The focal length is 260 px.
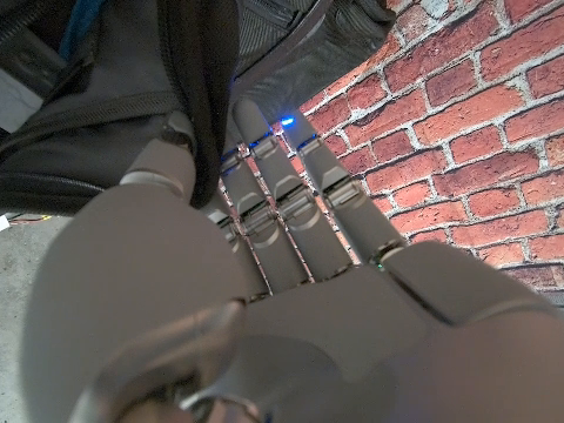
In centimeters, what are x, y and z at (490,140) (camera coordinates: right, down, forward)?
(43.6, -13.7, 59.4)

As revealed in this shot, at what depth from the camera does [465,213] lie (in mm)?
677

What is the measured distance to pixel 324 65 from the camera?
12.88 inches

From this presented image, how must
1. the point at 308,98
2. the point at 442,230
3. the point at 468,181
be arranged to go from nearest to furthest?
the point at 308,98
the point at 468,181
the point at 442,230

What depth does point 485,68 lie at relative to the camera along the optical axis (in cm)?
54.4

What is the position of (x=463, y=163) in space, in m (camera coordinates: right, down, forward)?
(0.409, -0.098, 0.634)

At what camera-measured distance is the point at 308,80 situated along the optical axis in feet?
1.13

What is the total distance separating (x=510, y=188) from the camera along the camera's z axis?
0.62 meters

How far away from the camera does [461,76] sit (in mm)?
563

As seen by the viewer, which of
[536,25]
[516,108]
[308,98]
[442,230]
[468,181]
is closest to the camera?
[308,98]

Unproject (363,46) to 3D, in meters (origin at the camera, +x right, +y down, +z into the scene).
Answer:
(0.092, -0.174, 0.313)

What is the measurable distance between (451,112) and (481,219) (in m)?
0.25

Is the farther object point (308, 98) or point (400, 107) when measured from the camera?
point (400, 107)

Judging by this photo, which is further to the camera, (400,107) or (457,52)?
(400,107)

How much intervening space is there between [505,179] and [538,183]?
0.05m

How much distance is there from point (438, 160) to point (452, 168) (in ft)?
0.12

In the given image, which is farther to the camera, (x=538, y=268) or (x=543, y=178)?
(x=538, y=268)

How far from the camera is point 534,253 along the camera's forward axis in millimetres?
652

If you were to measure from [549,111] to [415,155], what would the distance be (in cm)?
22.5

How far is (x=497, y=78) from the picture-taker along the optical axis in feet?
1.78

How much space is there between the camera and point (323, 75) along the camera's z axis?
34.4 centimetres

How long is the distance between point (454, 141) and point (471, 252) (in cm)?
27.6
